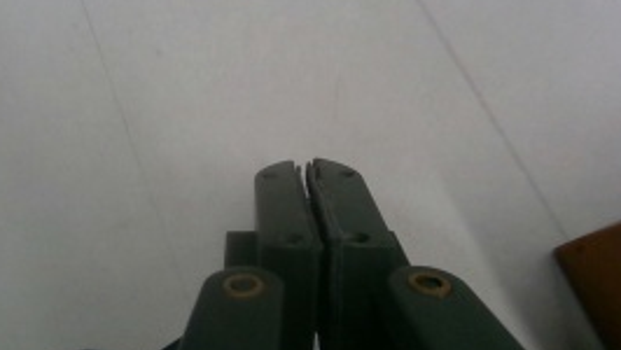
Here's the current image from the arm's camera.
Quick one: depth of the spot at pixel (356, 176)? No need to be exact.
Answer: 0.10 m
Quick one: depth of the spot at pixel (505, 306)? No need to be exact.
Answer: 0.12 m
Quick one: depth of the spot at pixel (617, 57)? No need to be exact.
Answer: 0.15 m
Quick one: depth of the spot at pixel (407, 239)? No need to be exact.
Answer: 0.13 m
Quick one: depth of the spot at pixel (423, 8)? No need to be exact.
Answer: 0.15 m
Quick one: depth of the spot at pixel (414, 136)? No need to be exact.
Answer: 0.14 m
